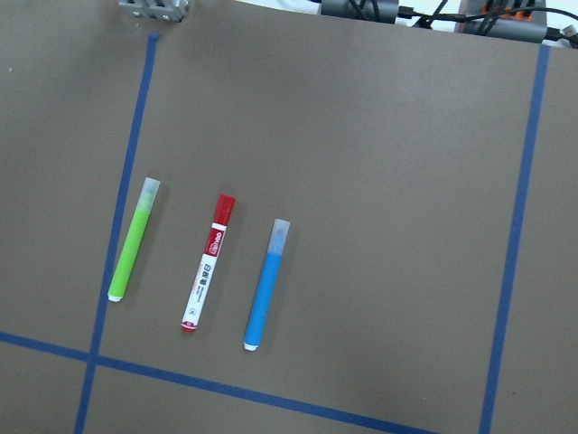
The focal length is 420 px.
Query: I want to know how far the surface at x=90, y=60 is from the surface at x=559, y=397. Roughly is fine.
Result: Roughly 586 millimeters
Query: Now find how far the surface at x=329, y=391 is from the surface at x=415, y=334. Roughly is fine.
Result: Roughly 101 millimeters
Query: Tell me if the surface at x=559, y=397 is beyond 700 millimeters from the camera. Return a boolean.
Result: False
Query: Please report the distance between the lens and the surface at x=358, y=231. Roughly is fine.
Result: Roughly 415 millimeters
